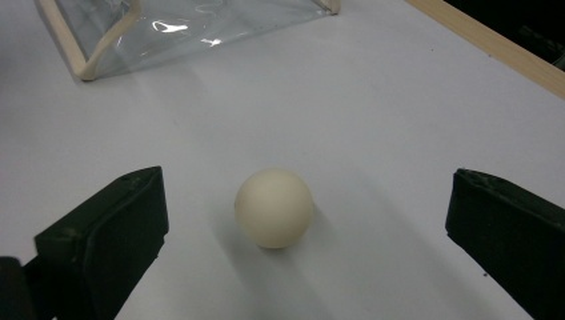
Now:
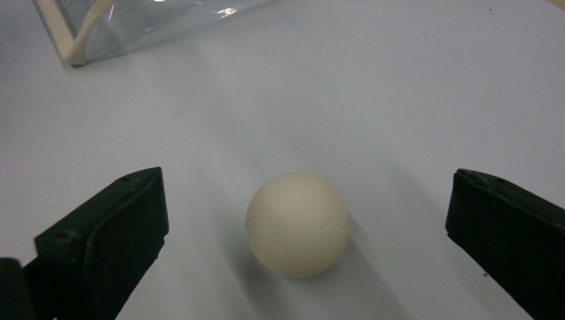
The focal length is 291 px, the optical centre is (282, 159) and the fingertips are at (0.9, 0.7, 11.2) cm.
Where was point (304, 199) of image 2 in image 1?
[281, 188]
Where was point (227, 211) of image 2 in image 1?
[217, 202]
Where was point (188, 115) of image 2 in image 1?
[184, 125]
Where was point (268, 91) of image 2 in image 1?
[251, 107]
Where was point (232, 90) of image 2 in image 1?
[221, 105]
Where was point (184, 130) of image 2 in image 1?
[180, 137]
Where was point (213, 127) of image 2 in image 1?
[205, 135]
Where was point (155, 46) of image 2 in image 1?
[156, 67]
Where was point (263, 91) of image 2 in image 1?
[247, 107]
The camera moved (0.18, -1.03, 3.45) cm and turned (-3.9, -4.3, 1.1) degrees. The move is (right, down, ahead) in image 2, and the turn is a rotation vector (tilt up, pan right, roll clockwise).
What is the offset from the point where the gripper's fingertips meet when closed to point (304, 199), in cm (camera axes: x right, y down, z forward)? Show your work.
In image 1: (281, 188)
Lens distortion: small
Corrected for the turn = (281, 188) rotated by (3.9, 4.3, -1.1) degrees = (303, 168)
Disparity in y = 168 - 199 = -31 px
Pixels from centre = 168 - 159 = 9 px
Depth = (focal length * move down - pixels from centre * move ahead) / disparity = (291 * (-1.03) - 9 * 3.45) / (-31) = (-299.73 - 31.05) / (-31) = -330.78 / (-31) = 10.7 cm
Right of the camera = (x - centre x) * depth / focal length = (304 - 282) * 10.7 / 291 = 0.8 cm
Down from the camera = (y - centre y) * depth / focal length = (199 - 159) * 10.7 / 291 = 1.5 cm
Offset = (right, down, depth) - fingertips = (0.8, 1.5, 10.7) - (0.9, 0.7, 11.2) = (-0.1, 0.8, -0.5) cm
Is that point where the fingertips would close? yes
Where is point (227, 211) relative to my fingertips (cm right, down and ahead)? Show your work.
In image 1: (217, 202)
Lens distortion: small
Corrected for the turn = (217, 202) rotated by (3.9, 4.3, -1.1) degrees = (241, 182)
Disparity in y = 182 - 211 = -29 px
Pixels from centre = 182 - 159 = 23 px
Depth = (focal length * move down - pixels from centre * move ahead) / disparity = (291 * (-1.03) - 23 * 3.45) / (-29) = (-299.73 - 79.35) / (-29) = -379.08 / (-29) = 13.1 cm
Right of the camera = (x - centre x) * depth / focal length = (227 - 282) * 13.1 / 291 = -2.5 cm
Down from the camera = (y - centre y) * depth / focal length = (211 - 159) * 13.1 / 291 = 2.3 cm
Offset = (right, down, depth) - fingertips = (-2.5, 2.3, 13.1) - (0.9, 0.7, 11.2) = (-3.4, 1.6, 1.9) cm
Is that point where the fingertips would close? no
